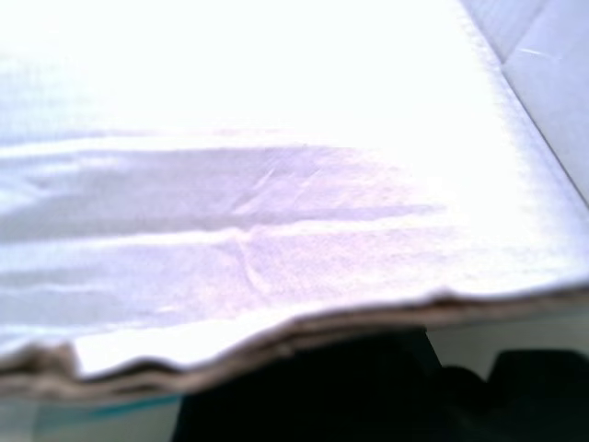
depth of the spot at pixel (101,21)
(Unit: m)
The depth is 0.108 m.

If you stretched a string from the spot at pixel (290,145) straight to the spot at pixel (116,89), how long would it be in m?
I get 0.067 m.

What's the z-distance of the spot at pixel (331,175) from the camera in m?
Looks like 0.111 m.

